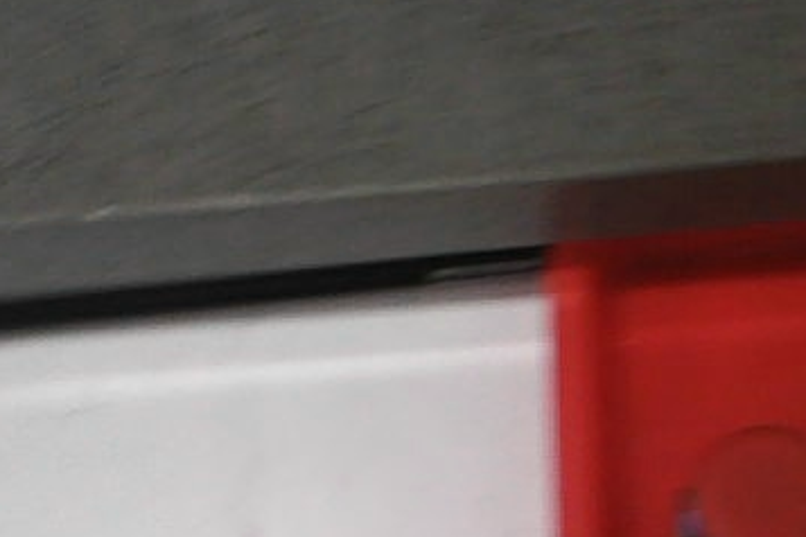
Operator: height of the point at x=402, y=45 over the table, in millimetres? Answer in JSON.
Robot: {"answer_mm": 91}
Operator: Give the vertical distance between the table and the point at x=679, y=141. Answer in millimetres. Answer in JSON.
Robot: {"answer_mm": 92}
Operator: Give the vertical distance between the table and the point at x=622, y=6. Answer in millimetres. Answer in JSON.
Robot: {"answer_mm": 91}
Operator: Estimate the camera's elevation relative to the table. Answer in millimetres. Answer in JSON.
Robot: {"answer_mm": 358}
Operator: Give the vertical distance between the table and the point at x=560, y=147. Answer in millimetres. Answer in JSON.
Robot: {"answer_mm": 92}
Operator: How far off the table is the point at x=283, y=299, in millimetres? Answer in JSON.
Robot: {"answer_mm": 0}
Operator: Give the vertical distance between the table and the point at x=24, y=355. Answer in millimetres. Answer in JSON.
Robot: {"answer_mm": 0}
